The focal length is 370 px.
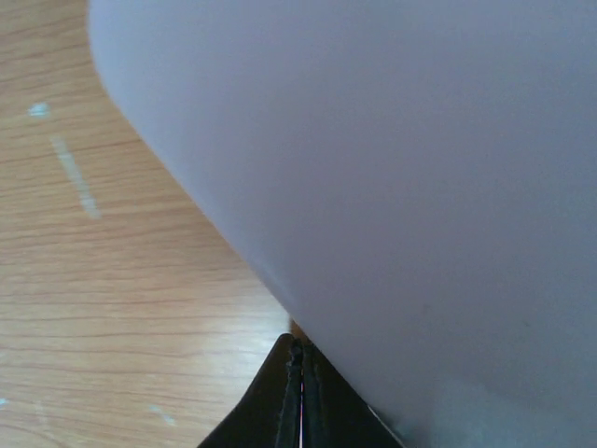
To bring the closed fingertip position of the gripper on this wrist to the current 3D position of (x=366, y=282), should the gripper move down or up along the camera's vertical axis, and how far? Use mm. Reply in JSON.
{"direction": "up", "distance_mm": 19}

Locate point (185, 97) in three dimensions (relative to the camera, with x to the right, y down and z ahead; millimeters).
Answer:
(-25, -27, 80)

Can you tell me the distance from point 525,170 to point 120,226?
9.8 centimetres

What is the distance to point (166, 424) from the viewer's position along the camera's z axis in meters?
0.12

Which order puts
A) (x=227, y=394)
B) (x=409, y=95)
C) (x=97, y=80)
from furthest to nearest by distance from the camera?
(x=227, y=394), (x=97, y=80), (x=409, y=95)

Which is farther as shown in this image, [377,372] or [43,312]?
[43,312]

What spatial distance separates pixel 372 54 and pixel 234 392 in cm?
9.8

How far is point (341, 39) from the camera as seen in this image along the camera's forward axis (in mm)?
67

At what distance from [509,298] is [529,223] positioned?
16mm

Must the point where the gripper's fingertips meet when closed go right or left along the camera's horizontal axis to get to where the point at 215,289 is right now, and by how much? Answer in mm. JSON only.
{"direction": "left", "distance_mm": 24}

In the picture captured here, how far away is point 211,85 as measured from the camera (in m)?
0.08

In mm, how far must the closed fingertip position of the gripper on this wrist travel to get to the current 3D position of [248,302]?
19

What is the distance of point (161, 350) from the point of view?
11.2 centimetres

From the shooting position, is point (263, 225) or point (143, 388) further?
point (143, 388)

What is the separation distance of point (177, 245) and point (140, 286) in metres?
0.02

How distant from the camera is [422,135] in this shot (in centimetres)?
6.9

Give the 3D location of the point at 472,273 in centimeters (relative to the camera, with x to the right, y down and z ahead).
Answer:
(3.6, 1.0, 7.4)

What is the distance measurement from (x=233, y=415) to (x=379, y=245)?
0.04 metres

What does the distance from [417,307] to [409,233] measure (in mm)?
17

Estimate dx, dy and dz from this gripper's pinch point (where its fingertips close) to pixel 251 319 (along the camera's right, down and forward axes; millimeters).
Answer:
(-14, -6, 4)

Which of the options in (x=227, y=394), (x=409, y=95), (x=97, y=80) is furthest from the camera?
(x=227, y=394)

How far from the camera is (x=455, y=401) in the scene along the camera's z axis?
0.274ft

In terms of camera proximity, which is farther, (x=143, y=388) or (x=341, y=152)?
(x=143, y=388)

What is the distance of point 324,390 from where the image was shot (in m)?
0.06

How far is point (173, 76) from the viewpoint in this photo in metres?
0.08

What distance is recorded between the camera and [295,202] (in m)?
0.08

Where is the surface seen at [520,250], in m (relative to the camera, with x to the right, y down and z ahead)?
(0.044, 0.006, 0.071)
